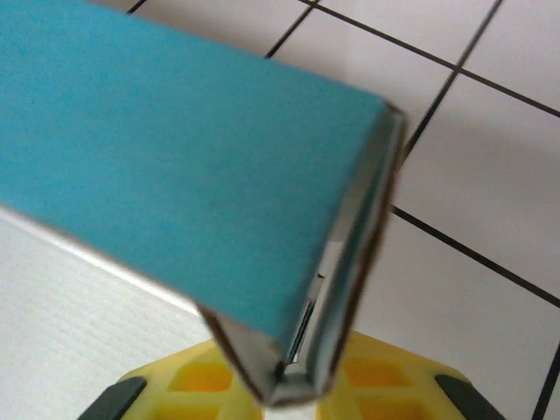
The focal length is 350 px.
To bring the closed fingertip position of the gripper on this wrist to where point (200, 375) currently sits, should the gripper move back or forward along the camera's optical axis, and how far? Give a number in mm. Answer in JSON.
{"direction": "back", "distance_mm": 22}

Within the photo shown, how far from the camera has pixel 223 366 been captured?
0.069 meters

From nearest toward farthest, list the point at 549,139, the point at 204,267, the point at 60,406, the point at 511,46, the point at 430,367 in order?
the point at 204,267 → the point at 430,367 → the point at 60,406 → the point at 549,139 → the point at 511,46

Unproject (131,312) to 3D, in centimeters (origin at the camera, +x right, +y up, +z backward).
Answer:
(-6.8, -4.6, -15.9)

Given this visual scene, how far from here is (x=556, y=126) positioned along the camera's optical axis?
0.187 metres

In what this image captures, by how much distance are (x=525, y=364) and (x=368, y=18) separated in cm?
20.7

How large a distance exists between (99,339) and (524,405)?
184 millimetres

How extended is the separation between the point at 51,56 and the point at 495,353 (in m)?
0.180

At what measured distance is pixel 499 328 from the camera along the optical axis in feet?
0.498

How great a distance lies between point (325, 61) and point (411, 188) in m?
0.093

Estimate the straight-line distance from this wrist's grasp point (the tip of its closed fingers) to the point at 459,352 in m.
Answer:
0.098

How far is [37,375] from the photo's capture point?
0.150 m

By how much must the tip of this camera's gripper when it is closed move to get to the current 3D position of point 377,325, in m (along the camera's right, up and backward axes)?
(0.042, -0.016, -0.061)

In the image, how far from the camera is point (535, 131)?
18.6 cm

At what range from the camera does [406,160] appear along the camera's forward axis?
182 millimetres

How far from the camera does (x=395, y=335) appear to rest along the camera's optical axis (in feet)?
0.498

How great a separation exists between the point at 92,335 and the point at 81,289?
0.023 meters

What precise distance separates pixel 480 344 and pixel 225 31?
22.3 cm

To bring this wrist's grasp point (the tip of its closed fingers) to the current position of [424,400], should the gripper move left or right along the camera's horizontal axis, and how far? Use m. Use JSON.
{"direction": "right", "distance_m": 0.022}

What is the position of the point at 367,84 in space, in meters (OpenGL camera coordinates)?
(0.051, 0.075, -0.200)

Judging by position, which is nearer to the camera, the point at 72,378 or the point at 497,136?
the point at 72,378

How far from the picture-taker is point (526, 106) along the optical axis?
192 mm

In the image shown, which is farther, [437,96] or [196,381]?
[437,96]

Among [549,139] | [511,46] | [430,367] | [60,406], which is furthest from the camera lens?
[511,46]

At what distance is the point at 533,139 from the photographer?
0.184 metres

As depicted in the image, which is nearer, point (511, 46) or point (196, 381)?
point (196, 381)

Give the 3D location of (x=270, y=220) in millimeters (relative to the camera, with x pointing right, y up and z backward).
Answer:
(-1, -1, -36)
